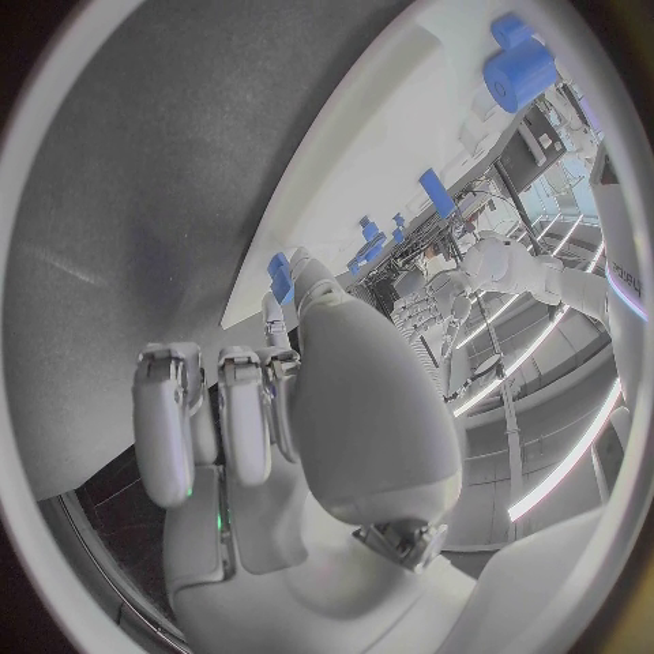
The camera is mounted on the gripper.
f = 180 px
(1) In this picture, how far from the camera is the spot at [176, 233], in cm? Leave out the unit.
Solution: 6.2
